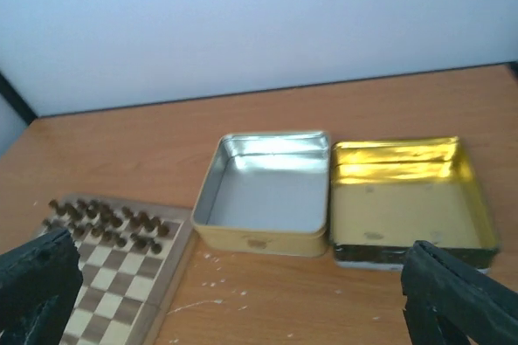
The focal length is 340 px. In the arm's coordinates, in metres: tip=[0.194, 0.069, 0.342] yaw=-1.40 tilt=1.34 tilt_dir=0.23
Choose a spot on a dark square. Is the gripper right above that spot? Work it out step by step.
Dark square: at (128, 309)
Spot straight below the gripper: below the picture
Offset right in the picture ≈ -0.232 m
Offset up in the picture ≈ 0.124 m
Picture right, in the arm's axes = (cos(yaw), sin(yaw)) = (cos(-1.40), sin(-1.40)) = (0.170, -0.985)
Picture up, in the arm's axes = (-sin(yaw), cos(yaw)) = (0.985, 0.170)
Move = offset right * picture right + offset up * picture up = -0.232 * (0.170, -0.985) + 0.124 * (0.985, 0.170) = (0.083, 0.250) m
Target = tip + move = (0.194, 0.069) + (0.083, 0.250) = (0.277, 0.319) m
Length of the move = sqrt(0.083^2 + 0.250^2) = 0.263 m
Lined up (within 0.02 m)? 0.263 >= 0.02, so no
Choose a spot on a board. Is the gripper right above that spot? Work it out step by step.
Board: at (130, 283)
Spot straight below the gripper: below the picture
Offset right in the picture ≈ -0.237 m
Offset up in the picture ≈ 0.159 m
Picture right, in the arm's axes = (cos(yaw), sin(yaw)) = (cos(-1.40), sin(-1.40)) = (0.170, -0.985)
Picture up, in the arm's axes = (-sin(yaw), cos(yaw)) = (0.985, 0.170)
Move = offset right * picture right + offset up * picture up = -0.237 * (0.170, -0.985) + 0.159 * (0.985, 0.170) = (0.116, 0.260) m
Target = tip + move = (0.194, 0.069) + (0.116, 0.260) = (0.310, 0.329) m
Length of the move = sqrt(0.116^2 + 0.260^2) = 0.285 m
Lined up (within 0.02 m)? 0.285 >= 0.02, so no
